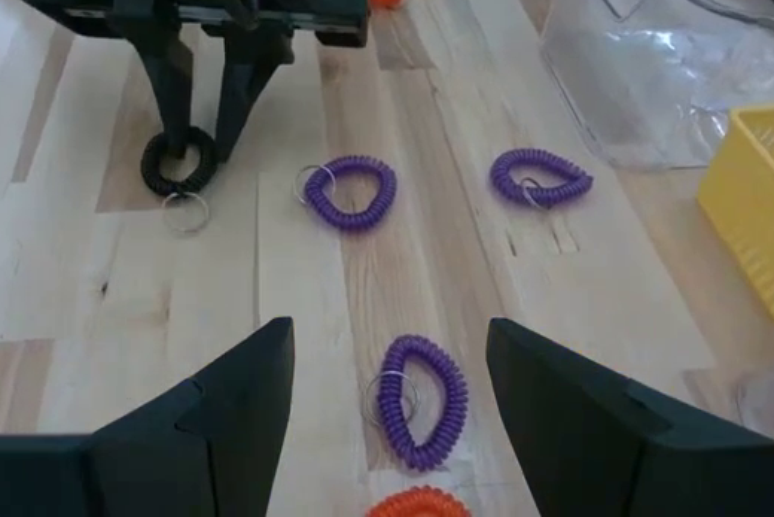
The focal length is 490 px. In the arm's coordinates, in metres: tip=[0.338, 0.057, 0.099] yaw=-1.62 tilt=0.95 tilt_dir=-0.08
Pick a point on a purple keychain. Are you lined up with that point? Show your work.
Purple keychain: at (421, 403)
Going straight down, the gripper lands at: (358, 444)
Error right in the image ≈ 0.028 m
Error up in the image ≈ 0.017 m
Image right, in the arm's axes = (cos(yaw), sin(yaw)) = (cos(-1.62), sin(-1.62)) = (-0.049, -0.999)
Image up, in the arm's axes = (-sin(yaw), cos(yaw)) = (0.999, -0.049)
Move = error right × image right + error up × image up = 0.028 × (-0.049, -0.999) + 0.017 × (0.999, -0.049) = (0.016, -0.029) m
Goal = tip + move = (0.338, 0.057) + (0.016, -0.029) = (0.354, 0.028) m
Length of the move = √(0.016² + (-0.029)²) = 0.033 m
Lined up (within 0.02 m)? 0.033 ≥ 0.02, so no
